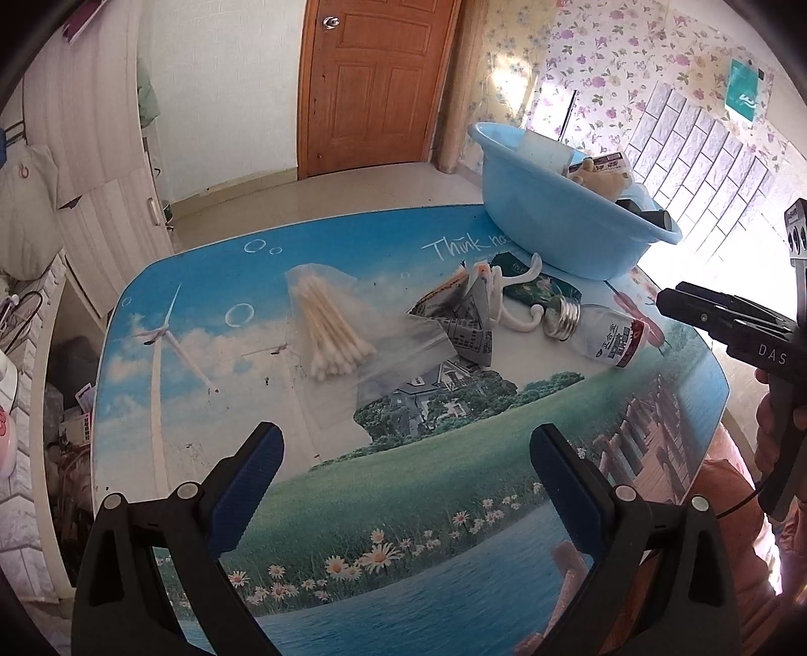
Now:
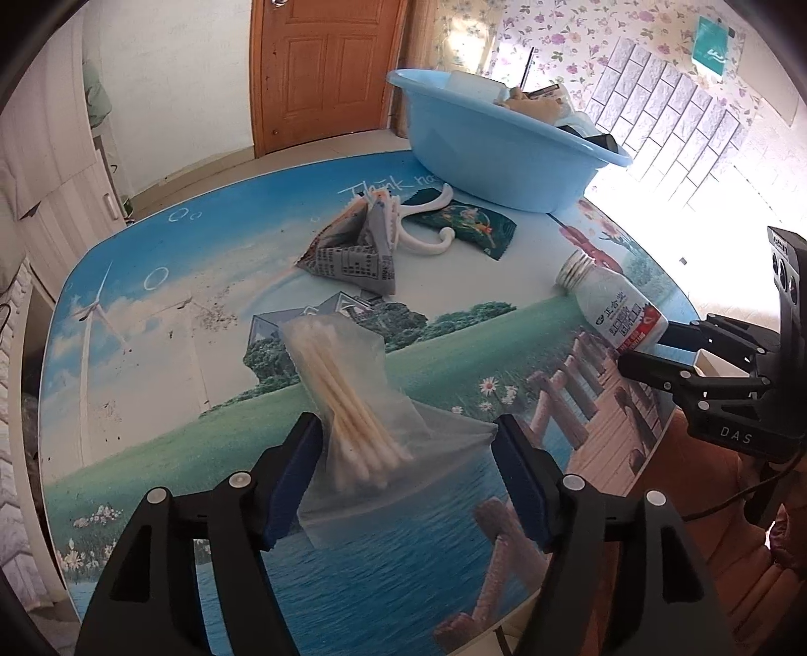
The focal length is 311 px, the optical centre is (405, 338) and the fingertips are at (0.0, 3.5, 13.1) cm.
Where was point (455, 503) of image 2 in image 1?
[538, 545]
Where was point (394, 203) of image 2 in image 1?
[494, 278]
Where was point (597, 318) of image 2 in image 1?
[645, 385]
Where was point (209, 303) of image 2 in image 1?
[306, 352]
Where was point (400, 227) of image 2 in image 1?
[502, 305]
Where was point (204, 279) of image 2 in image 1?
[297, 325]
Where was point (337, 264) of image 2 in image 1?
[443, 334]
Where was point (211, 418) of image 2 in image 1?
[322, 472]
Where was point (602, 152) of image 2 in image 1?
[657, 230]
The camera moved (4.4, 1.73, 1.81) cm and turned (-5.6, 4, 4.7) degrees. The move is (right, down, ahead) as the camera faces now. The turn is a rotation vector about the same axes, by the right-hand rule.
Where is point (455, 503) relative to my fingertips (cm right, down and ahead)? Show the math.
In image 1: (538, 545)
Lens distortion: too large to triangulate
Estimated depth ≈ 11.2 cm
Right of the camera ≈ 2.0 cm
Down from the camera ≈ 6.7 cm
Offset = (right, down, depth) − fingertips = (2.0, 6.7, 11.2) − (0.0, 3.5, 13.1) = (2.0, 3.2, -1.9) cm
Between the fingers? no
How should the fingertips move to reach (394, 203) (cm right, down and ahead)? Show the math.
In image 1: (494, 278)
Lens distortion: small
Corrected for the turn = (494, 278) rotated by (5.6, -4, -4.7) degrees = (466, 241)
Shift in x = 466 − 394 = 72 px
Pixels from centre = 466 − 405 = 61 px
Depth = (focal length × move right − pixels from centre × move ahead) / shift = (311 × 4.4 − 61 × 1.81) / 72 = (1368.4 − 110.41) / 72 = 1257.99 / 72 = 17.5 cm
Right of the camera ≈ -0.6 cm
Down from the camera ≈ -8.2 cm
Offset = (right, down, depth) − fingertips = (-0.6, -8.2, 17.5) − (0.0, 3.5, 13.1) = (-0.6, -11.7, 4.4) cm
Between the fingers? no
